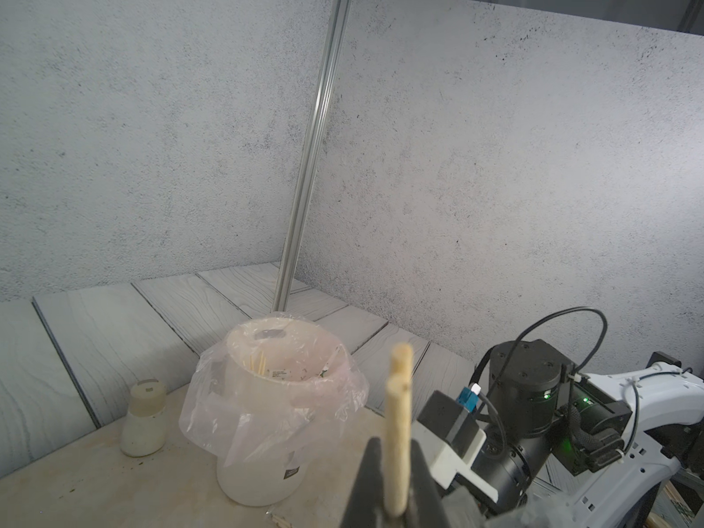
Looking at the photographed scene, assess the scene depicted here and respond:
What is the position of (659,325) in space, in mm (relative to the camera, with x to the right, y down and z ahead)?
(634, 118, 534)

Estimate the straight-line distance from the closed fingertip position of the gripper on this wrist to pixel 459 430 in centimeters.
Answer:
11.9

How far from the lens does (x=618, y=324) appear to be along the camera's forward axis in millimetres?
565

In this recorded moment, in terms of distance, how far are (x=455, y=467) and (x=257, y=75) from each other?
710 mm

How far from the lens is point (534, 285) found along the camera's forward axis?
0.632 metres

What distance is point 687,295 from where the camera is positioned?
1.678 feet

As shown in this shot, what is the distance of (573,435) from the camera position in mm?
250

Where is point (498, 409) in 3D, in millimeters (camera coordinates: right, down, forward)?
(127, 118, 237)

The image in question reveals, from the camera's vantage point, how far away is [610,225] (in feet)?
1.833

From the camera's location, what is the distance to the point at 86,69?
0.427 metres

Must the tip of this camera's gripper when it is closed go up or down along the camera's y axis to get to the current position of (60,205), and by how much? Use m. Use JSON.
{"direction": "up", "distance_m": 0.127}

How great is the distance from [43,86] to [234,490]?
0.564 m

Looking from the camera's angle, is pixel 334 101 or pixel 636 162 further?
pixel 334 101

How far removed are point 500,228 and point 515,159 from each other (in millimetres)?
142

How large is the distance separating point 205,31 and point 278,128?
22.2 cm

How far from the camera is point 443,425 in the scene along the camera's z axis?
18.4 cm

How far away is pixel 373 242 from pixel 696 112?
26.77 inches

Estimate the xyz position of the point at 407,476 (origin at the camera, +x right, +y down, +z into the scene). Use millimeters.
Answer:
(13, 45, 63)

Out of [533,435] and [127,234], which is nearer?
[533,435]

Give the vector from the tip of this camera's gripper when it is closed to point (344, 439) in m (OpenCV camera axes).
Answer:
(-0.024, 0.318, 0.561)

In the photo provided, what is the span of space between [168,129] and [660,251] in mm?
929

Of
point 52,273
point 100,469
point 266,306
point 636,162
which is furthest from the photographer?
point 266,306

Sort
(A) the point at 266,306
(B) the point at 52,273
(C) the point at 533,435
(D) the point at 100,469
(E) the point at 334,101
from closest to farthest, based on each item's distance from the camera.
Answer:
(C) the point at 533,435 < (B) the point at 52,273 < (D) the point at 100,469 < (E) the point at 334,101 < (A) the point at 266,306

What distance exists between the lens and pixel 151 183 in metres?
0.535

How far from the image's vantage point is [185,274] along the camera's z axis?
643mm

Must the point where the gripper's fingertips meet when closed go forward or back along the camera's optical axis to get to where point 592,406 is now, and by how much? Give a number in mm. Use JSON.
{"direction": "forward", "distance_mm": 169}

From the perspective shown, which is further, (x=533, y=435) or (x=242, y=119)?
(x=242, y=119)
